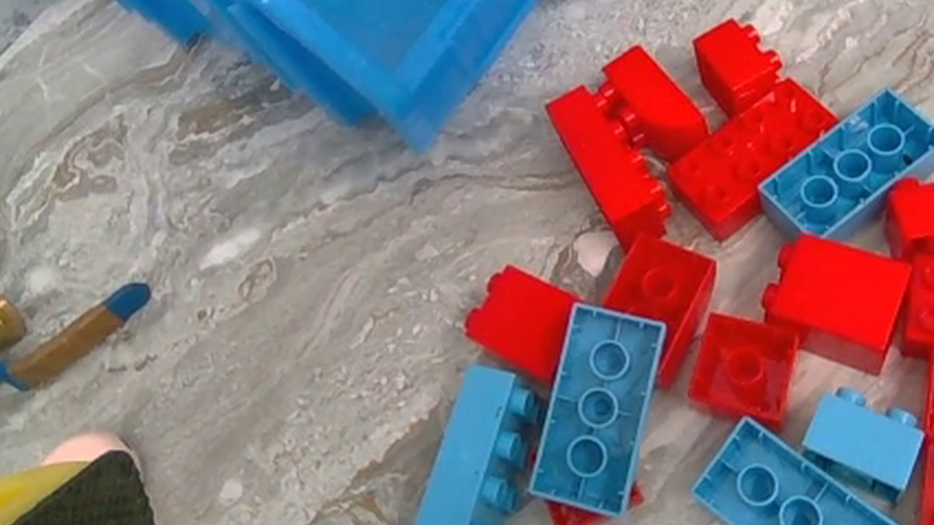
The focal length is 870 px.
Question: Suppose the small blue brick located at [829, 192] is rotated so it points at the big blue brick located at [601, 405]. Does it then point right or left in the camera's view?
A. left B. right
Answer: A

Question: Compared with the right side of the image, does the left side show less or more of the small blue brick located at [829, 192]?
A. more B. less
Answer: B

